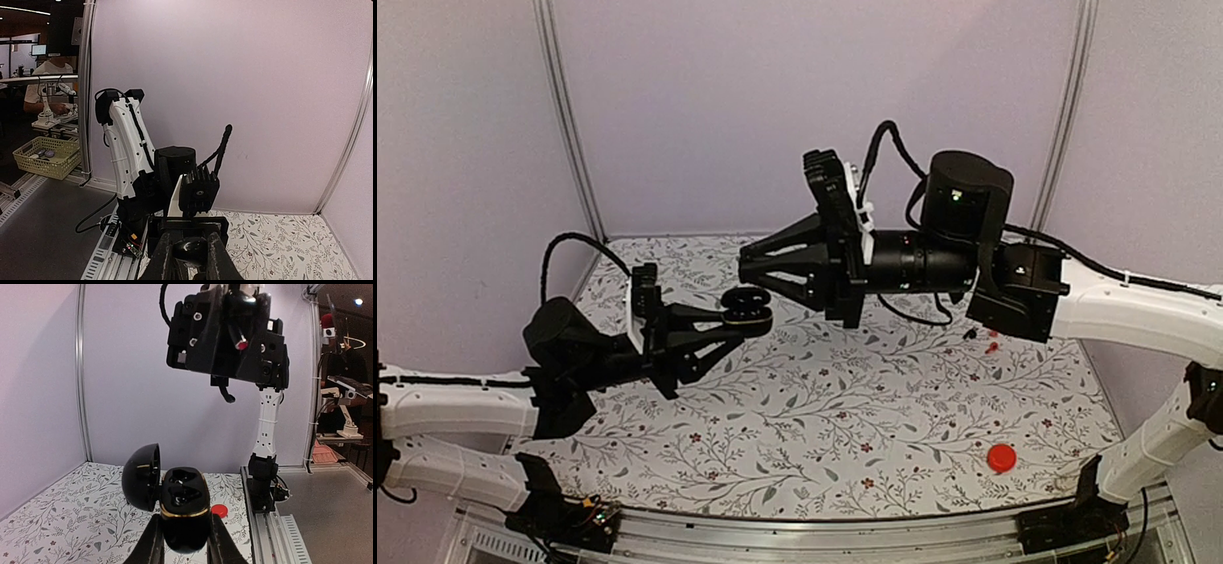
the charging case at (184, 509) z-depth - 7.6 cm
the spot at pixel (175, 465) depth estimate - 85.3 cm
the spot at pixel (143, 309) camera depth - 73.3 cm
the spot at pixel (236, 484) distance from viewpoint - 67.2 cm
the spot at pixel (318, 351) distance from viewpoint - 62.4 cm
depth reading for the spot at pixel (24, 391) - 53.1 cm
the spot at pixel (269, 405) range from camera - 49.6 cm
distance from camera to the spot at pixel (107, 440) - 89.1 cm
